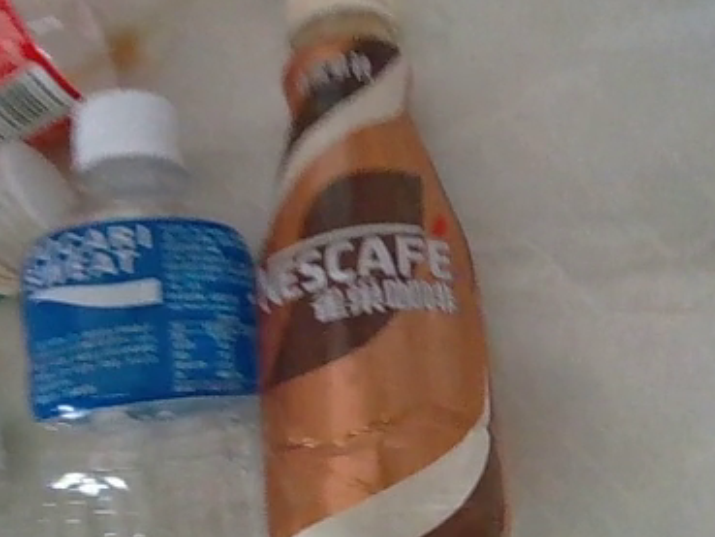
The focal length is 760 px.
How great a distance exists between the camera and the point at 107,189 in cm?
20.9

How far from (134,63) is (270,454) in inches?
6.05

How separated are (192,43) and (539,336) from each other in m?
0.150

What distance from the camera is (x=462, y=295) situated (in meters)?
0.182

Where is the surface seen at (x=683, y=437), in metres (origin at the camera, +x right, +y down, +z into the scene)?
(0.086, 0.045, 0.204)

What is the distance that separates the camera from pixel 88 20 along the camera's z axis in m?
0.234

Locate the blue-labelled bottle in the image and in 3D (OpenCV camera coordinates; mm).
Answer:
[134, 320], at (-53, 13, 180)

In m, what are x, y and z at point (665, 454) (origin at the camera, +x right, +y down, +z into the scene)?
(0.082, 0.050, 0.204)

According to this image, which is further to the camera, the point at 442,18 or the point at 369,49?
the point at 442,18

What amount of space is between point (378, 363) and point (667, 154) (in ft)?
0.363

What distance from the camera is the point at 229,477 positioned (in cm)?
23.1

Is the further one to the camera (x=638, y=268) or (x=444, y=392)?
(x=638, y=268)

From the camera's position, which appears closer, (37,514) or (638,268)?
(638,268)

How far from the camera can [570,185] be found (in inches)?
8.75

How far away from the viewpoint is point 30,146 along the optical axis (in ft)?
0.759

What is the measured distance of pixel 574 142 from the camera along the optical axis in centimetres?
22.4

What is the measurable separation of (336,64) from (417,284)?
69 millimetres

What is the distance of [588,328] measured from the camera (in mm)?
214

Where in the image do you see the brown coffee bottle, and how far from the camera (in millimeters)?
(380,349), 166 millimeters
